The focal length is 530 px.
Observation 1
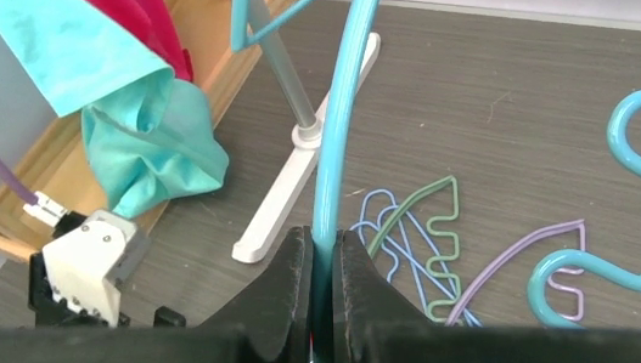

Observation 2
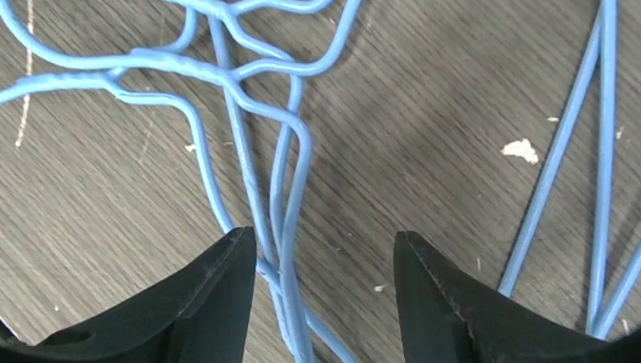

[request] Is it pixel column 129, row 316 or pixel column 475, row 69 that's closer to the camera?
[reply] pixel column 129, row 316
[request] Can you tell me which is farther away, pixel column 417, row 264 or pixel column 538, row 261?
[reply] pixel column 538, row 261
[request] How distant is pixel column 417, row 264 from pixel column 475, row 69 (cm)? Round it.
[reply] 7 centimeters
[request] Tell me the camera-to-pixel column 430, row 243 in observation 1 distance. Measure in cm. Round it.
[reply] 56 centimeters
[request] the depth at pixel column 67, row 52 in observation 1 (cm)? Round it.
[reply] 37 centimeters
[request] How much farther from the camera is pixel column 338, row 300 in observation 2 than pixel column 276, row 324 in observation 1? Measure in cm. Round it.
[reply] 10 centimeters
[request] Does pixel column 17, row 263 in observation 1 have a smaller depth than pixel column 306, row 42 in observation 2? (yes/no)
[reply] no
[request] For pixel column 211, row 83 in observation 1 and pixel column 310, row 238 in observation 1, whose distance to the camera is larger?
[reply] pixel column 211, row 83 in observation 1
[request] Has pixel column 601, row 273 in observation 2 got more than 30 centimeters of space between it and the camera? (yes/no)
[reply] no
